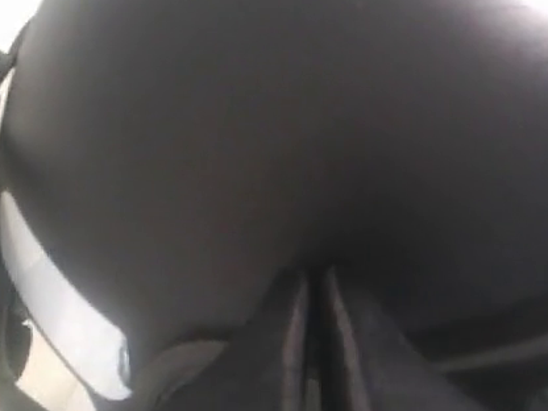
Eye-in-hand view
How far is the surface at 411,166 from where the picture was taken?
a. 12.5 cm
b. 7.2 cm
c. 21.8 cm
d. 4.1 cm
a.
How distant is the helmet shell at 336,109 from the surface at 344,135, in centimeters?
0.5 cm
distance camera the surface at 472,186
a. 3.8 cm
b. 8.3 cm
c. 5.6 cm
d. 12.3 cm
d.
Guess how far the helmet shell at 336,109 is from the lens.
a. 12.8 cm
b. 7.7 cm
a.
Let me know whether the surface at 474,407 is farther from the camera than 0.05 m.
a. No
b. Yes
b.
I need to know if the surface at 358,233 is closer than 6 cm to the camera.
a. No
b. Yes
a.
